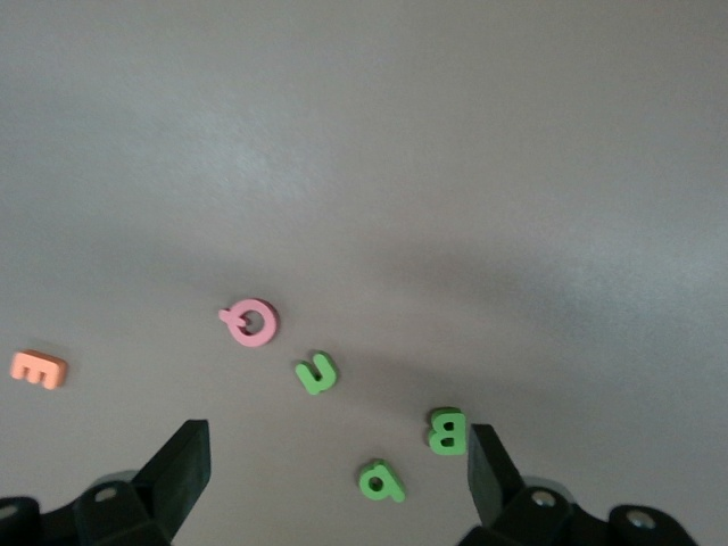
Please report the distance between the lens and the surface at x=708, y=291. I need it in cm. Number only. 30
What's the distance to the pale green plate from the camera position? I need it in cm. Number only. pale green plate not found
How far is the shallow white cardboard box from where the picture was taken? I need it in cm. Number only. not visible
